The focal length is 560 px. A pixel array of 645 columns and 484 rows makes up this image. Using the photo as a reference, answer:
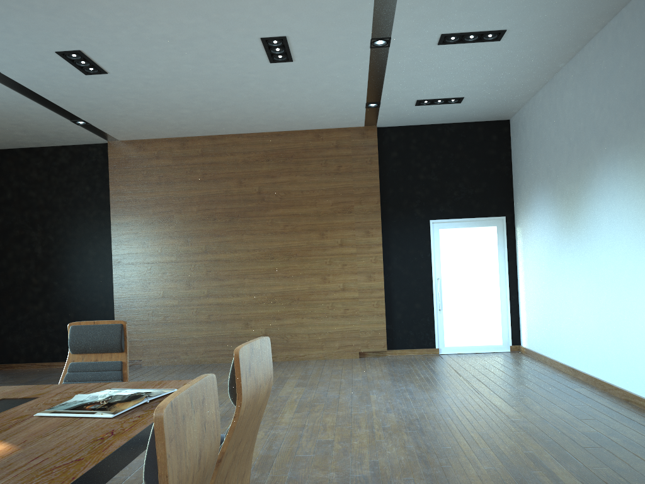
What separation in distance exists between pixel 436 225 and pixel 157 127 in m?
4.63

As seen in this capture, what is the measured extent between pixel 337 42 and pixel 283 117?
269 cm

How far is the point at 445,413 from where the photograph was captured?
5.28 meters

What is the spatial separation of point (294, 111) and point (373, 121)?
138cm

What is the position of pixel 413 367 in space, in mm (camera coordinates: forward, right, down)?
(7890, 1287, 1403)

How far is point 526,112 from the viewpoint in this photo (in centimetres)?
813

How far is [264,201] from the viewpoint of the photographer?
9046 mm

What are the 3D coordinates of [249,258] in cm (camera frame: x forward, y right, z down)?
(905, -119, -16)

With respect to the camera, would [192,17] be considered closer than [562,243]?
Yes

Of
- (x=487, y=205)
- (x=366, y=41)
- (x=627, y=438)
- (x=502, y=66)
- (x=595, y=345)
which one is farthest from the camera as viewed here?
(x=487, y=205)

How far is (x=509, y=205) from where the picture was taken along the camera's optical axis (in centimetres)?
893

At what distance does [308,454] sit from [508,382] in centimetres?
324

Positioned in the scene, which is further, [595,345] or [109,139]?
[109,139]

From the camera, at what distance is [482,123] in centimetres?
897

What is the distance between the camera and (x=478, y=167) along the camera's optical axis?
8.96 m

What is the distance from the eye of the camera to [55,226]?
30.6ft

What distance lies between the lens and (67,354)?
30.5 feet

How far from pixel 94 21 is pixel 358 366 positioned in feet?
17.9

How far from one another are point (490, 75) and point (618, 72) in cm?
176

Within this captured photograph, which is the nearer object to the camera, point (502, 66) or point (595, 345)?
point (595, 345)

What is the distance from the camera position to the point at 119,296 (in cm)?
916

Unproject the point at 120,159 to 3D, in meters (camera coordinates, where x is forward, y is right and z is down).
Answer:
(9.19, -3.32, -1.79)

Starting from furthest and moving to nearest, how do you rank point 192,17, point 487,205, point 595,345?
1. point 487,205
2. point 595,345
3. point 192,17
